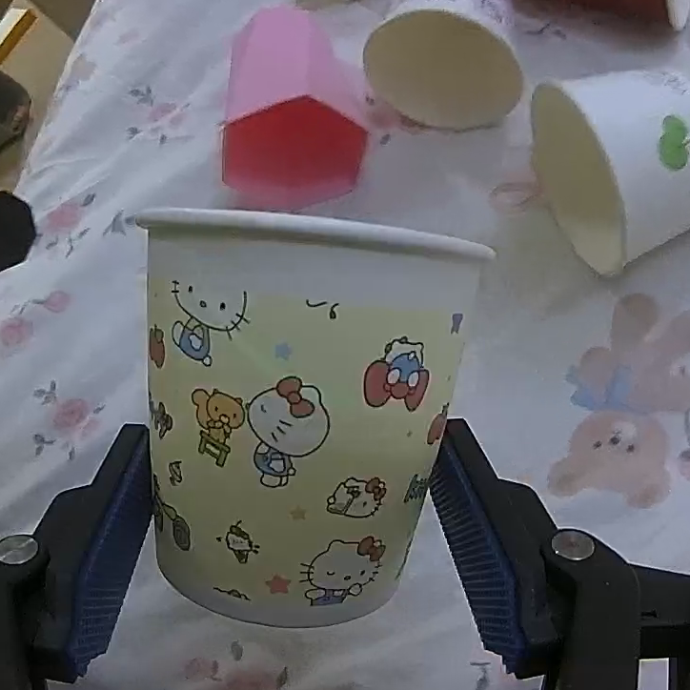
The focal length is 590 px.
The breadth of the cartoon-print paper cup at pixel (304, 345) is about 5.2 cm.
